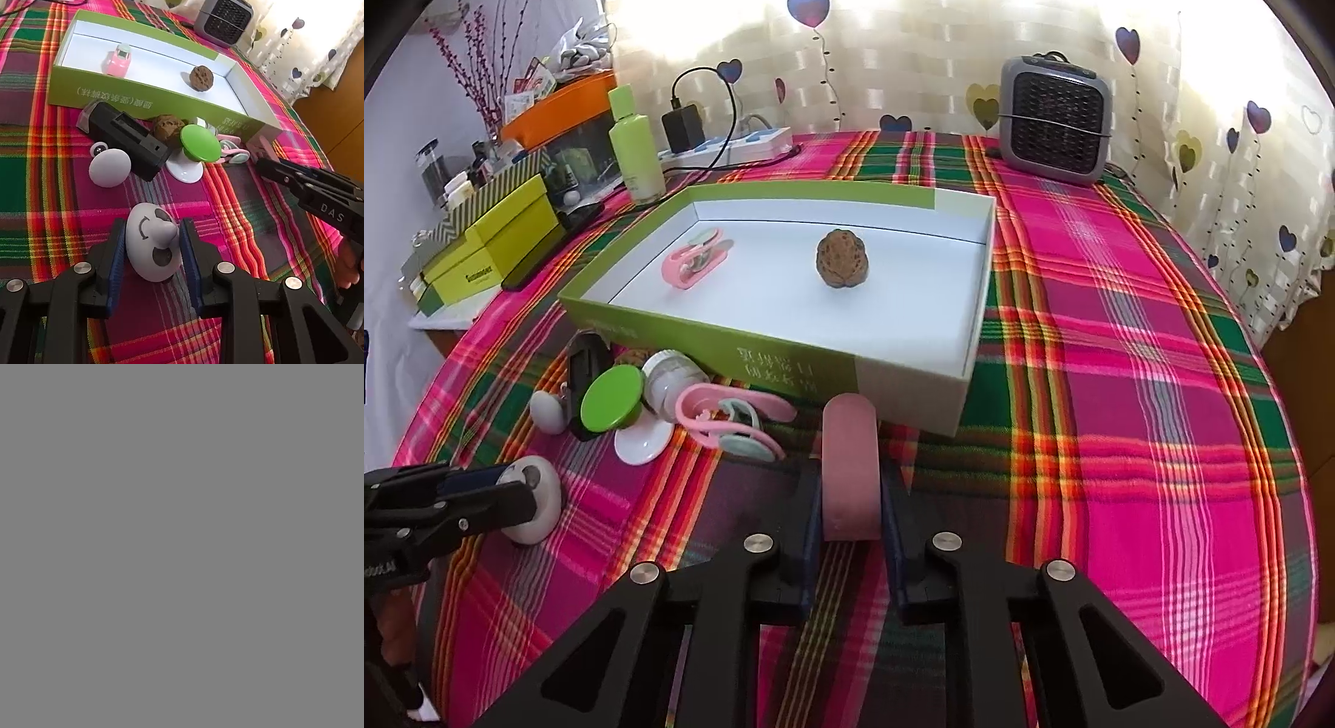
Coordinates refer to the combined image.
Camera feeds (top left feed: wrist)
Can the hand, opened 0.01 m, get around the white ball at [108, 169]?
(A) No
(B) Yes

A

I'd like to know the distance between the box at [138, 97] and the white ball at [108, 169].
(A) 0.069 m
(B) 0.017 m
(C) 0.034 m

A

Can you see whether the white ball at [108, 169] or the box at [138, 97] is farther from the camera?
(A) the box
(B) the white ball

A

